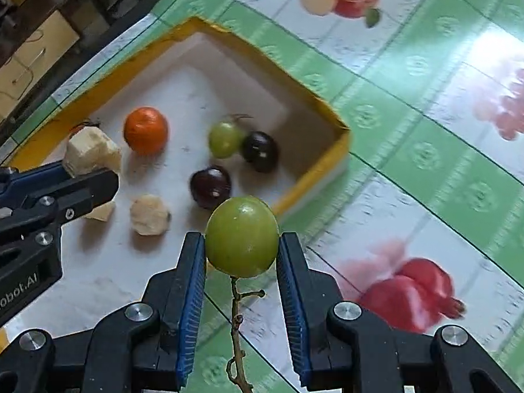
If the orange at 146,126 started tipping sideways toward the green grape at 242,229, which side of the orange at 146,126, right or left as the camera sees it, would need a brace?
right

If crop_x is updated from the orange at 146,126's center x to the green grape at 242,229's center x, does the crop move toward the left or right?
right

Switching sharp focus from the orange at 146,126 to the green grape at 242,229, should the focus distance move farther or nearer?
nearer

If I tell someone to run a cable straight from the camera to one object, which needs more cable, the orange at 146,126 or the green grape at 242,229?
the orange

